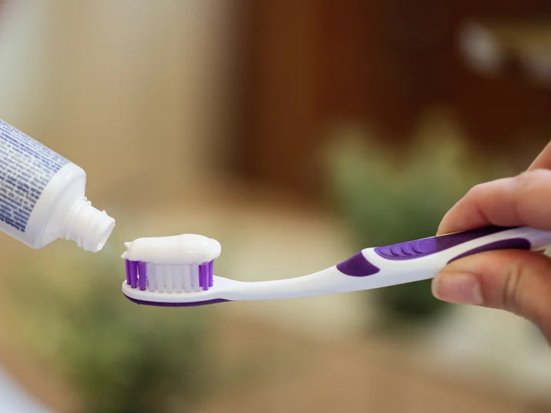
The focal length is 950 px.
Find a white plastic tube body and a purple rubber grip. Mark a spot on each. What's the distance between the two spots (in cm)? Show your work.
White plastic tube body: pixel (13, 187), depth ≈ 25.3 cm
Purple rubber grip: pixel (435, 244), depth ≈ 27.2 cm
Offset in the image plane ≈ 11.8 cm
Depth offset = 27.2 - 25.3 = 1.9 cm
Distance = √(offset in the image plane² + depth offset²) = √(11.8² + 1.9²) = 12.0 cm
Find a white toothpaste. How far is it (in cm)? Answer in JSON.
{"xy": [173, 250], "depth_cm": 27.6}
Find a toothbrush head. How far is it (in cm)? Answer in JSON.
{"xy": [172, 271], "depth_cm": 28.0}
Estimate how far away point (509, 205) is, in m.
0.263
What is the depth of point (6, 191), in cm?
25.3
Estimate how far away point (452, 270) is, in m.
0.267
